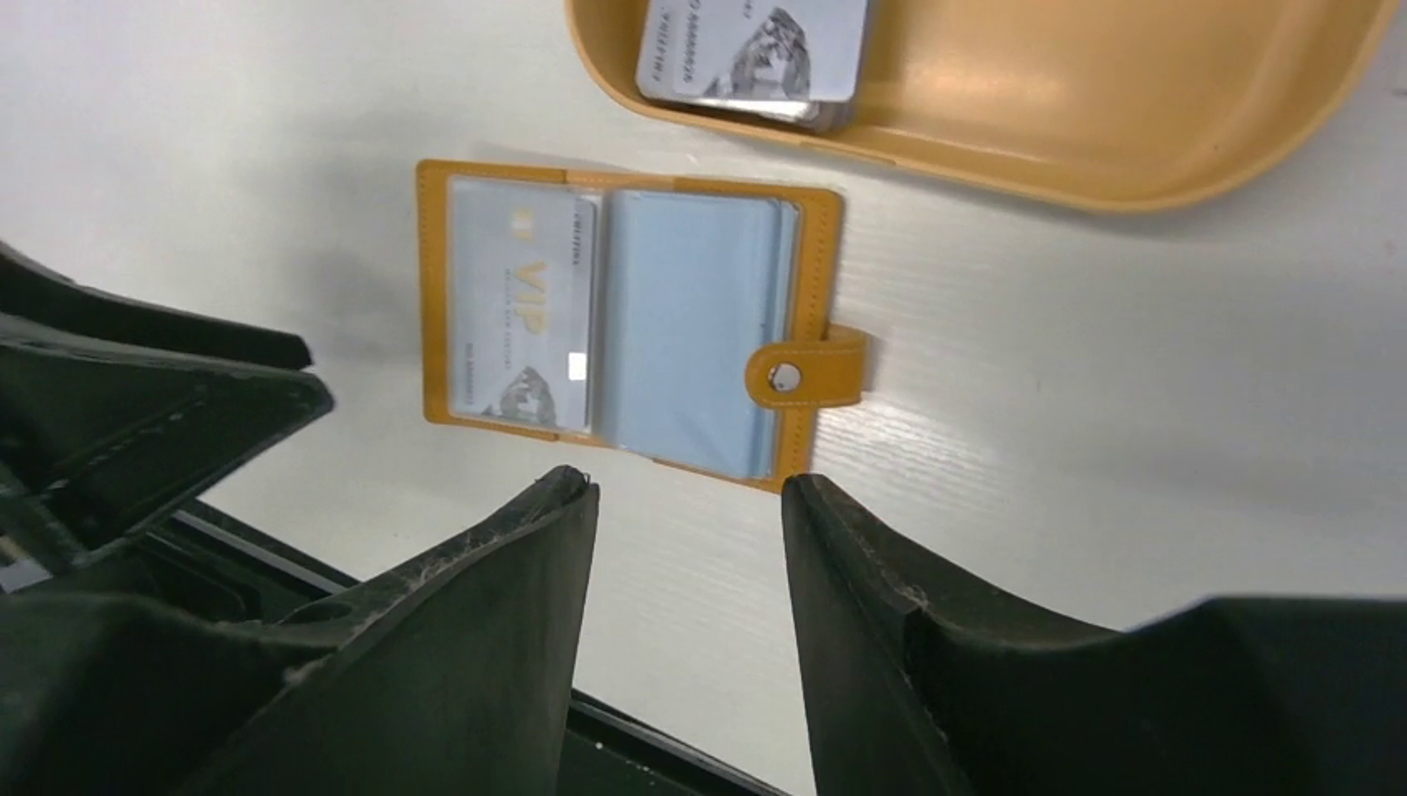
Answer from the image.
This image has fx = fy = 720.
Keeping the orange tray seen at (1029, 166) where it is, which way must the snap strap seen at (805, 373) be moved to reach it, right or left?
right
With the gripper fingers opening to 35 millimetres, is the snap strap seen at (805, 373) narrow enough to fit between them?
Yep.
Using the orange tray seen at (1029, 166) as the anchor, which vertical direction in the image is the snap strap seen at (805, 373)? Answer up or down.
down
